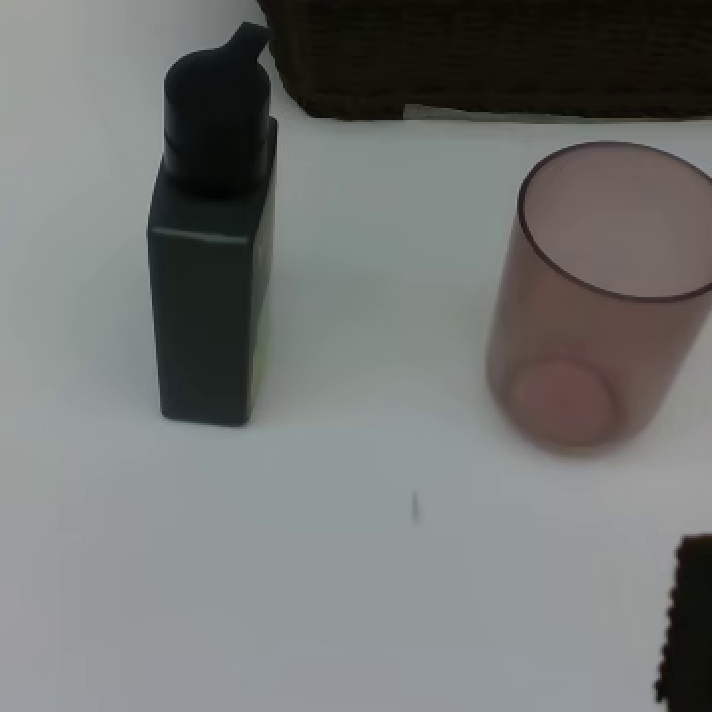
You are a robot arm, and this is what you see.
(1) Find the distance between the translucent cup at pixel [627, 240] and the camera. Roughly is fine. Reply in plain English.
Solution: 16 inches or so.
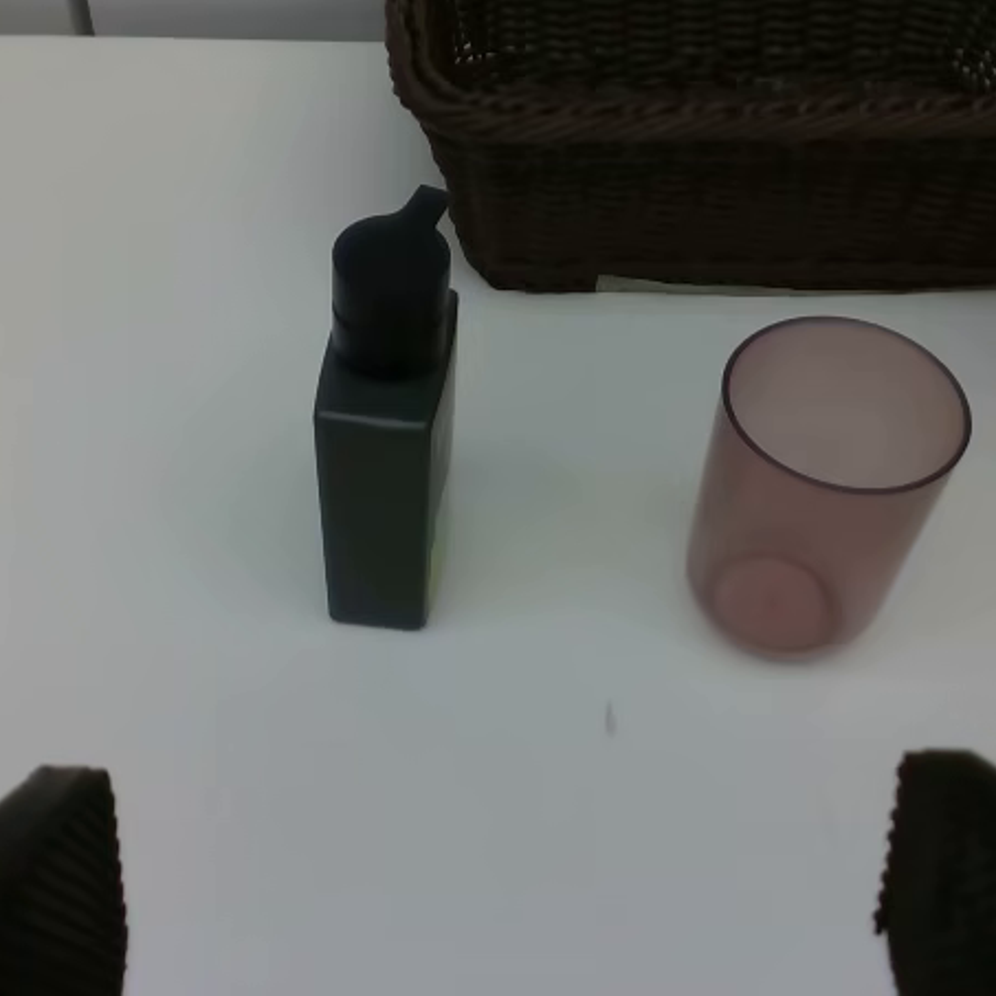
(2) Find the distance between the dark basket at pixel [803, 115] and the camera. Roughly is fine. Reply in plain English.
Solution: 18 inches or so.
